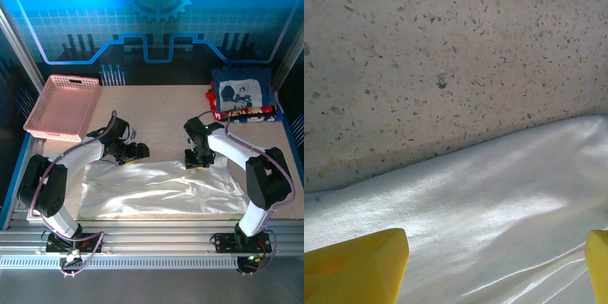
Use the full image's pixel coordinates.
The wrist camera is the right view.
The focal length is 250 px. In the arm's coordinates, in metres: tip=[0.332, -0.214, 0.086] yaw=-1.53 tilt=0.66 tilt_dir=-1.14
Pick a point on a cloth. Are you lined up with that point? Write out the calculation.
Cloth: pixel (499, 184)
Going straight down, the gripper lands at: (428, 184)
Error right in the image ≈ 0.054 m
Error up in the image ≈ -0.011 m
Image right, in the arm's axes = (cos(yaw), sin(yaw)) = (cos(-1.53), sin(-1.53)) = (0.041, -0.999)
Image up, in the arm's axes = (-sin(yaw), cos(yaw)) = (0.999, 0.041)
Move = error right × image right + error up × image up = 0.054 × (0.041, -0.999) + (-0.011) × (0.999, 0.041) = (-0.009, -0.054) m
Target = tip + move = (0.332, -0.214) + (-0.009, -0.054) = (0.323, -0.268) m
Length of the move = √((-0.009)² + (-0.054)²) = 0.055 m
Lined up (within 0.02 m)? 0.055 ≥ 0.02, so no
